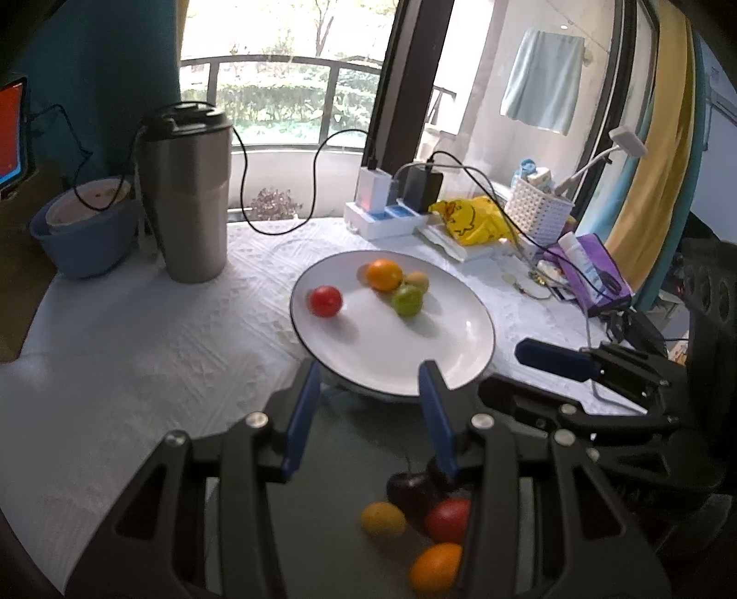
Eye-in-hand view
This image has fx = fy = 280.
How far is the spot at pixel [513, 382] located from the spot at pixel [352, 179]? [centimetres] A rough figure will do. 193 centimetres
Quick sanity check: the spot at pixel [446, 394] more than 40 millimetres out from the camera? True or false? true
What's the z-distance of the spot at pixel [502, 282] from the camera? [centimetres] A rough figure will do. 35 centimetres
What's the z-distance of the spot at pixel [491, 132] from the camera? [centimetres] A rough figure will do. 178 centimetres
